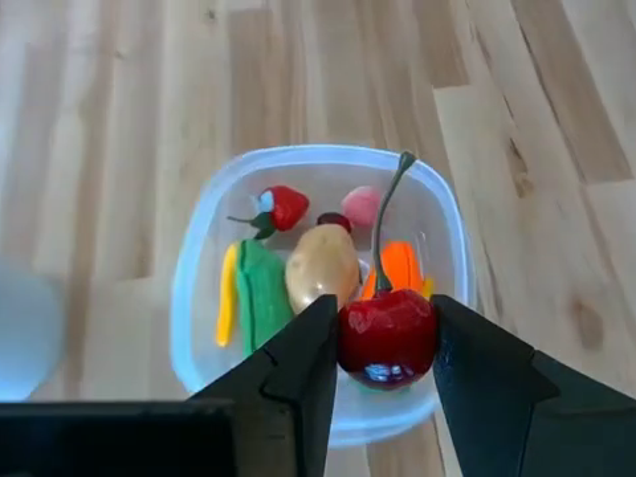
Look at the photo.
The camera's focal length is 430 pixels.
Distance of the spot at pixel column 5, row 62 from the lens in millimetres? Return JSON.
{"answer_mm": 410}

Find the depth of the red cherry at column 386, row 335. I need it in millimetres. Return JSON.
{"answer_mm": 94}

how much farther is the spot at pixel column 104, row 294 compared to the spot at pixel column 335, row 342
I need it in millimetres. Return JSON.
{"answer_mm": 222}

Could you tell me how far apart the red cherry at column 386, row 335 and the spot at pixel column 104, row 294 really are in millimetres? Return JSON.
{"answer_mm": 278}

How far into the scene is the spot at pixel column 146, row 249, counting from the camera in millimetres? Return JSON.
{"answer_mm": 330}

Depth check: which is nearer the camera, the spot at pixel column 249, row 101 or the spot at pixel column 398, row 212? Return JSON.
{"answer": "spot at pixel column 398, row 212"}

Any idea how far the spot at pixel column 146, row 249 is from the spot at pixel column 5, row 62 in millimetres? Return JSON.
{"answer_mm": 241}

